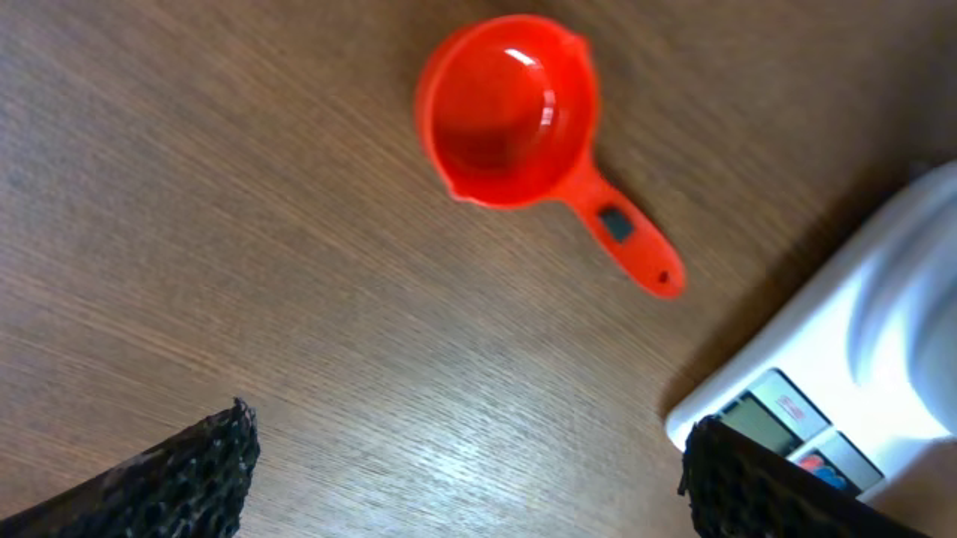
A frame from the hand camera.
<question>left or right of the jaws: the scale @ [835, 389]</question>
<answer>right</answer>
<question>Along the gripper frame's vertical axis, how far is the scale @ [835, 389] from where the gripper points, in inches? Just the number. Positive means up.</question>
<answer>-3.5</answer>
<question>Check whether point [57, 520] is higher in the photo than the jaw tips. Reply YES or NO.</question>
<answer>NO</answer>
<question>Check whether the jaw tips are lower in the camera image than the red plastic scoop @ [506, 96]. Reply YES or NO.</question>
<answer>YES</answer>
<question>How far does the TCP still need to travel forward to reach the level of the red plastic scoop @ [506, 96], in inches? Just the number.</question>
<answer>4.4</answer>
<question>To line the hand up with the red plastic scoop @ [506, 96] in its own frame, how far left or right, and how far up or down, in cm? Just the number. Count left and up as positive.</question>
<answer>-1.0, 5.2</answer>
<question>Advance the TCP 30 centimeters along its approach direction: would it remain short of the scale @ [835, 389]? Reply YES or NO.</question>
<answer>NO</answer>
